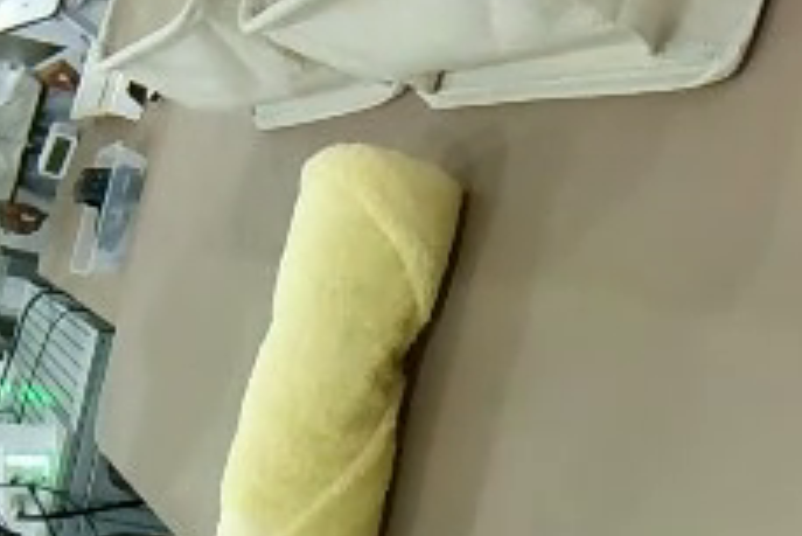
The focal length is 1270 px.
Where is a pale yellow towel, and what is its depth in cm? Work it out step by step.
Position in the image: (341, 383)
Edges: (257, 358), (404, 394)
Apparent span = √((404 − 257)² + (394 − 358)²) = 151 px
Real span ≈ 7.2 cm
Distance = focal length × real span ÷ apparent span = 1270 × 7.2 ÷ 151 = 60.6 cm
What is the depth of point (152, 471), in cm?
101.1
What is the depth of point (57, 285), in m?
2.608
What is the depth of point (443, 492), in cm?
58.2
